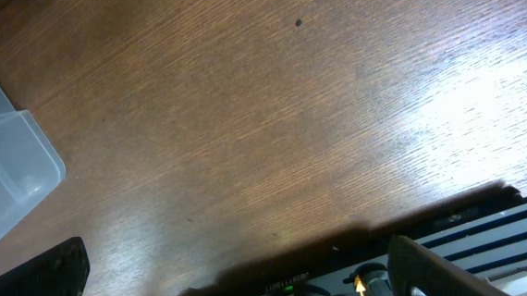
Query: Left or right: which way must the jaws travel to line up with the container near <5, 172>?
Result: Should be left.
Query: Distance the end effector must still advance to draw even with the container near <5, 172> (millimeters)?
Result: Around 184 millimeters to go.
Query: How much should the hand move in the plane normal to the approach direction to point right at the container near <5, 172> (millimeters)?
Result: It's 227 millimeters to the left and 78 millimeters down.
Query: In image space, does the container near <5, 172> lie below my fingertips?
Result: No.
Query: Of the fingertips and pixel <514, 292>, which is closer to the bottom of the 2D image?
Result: Pixel <514, 292> is nearer the bottom of the 2D image than the fingertips.
